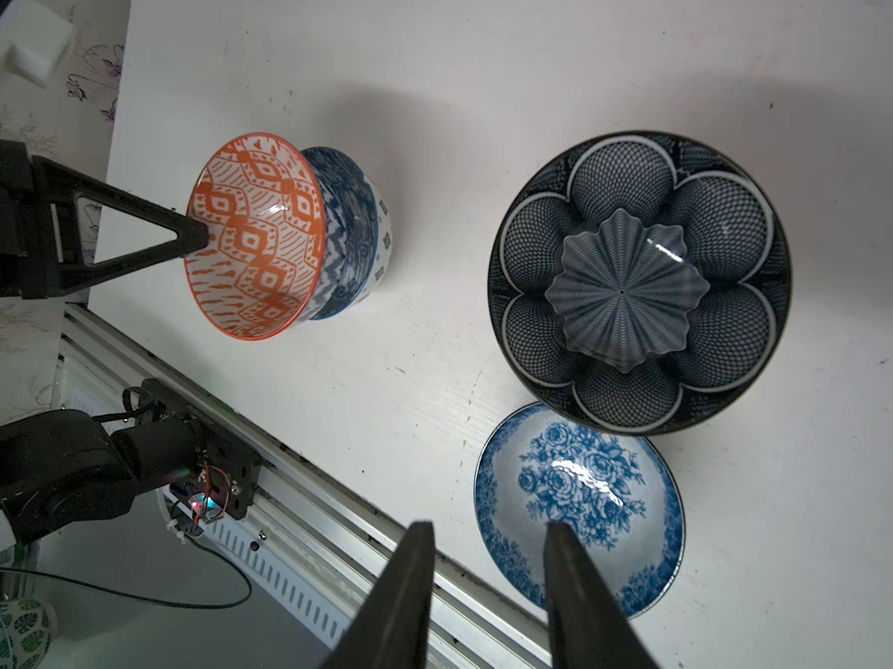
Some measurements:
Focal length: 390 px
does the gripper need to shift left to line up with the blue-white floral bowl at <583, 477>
No

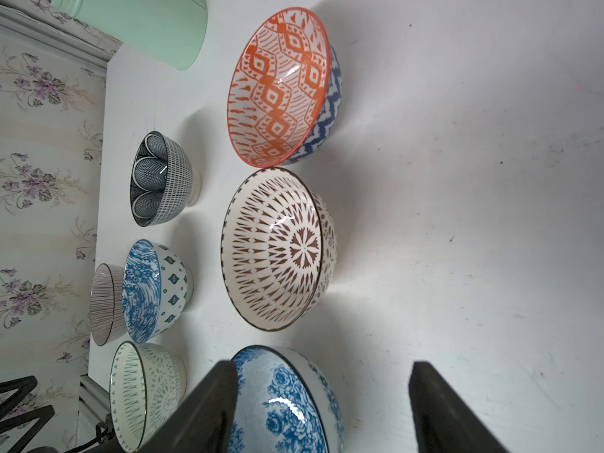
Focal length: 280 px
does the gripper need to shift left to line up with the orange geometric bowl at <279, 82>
Yes

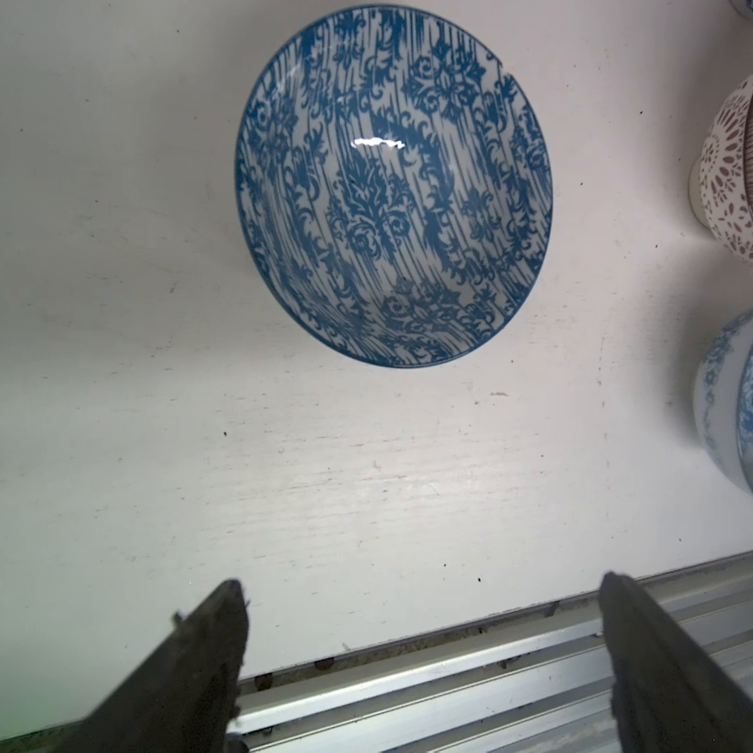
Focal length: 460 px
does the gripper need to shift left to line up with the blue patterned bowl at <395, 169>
Yes

